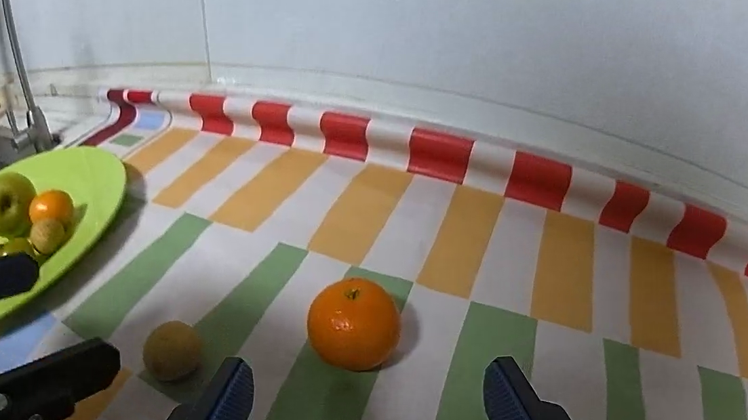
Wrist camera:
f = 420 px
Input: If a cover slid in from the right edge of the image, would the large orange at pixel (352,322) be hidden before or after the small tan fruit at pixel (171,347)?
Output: before
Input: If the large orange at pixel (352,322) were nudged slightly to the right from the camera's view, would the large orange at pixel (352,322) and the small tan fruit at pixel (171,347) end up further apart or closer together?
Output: further apart
